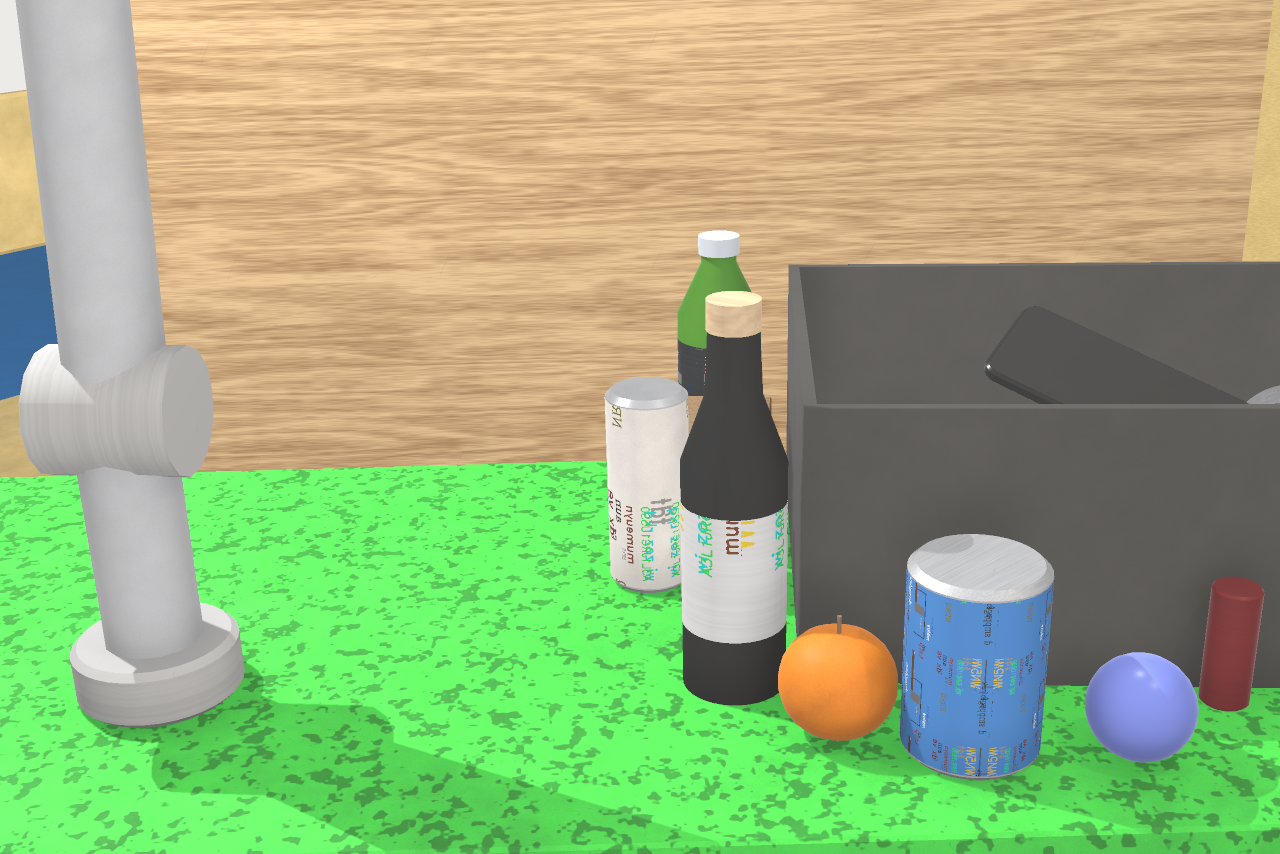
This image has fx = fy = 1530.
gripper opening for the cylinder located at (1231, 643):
2.7 cm.
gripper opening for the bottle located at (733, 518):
5.9 cm.
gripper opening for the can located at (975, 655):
7.3 cm.
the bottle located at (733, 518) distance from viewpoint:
82.5 cm.
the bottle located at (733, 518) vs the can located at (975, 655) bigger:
The bottle.
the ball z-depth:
77.6 cm.
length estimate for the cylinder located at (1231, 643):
7.6 cm.
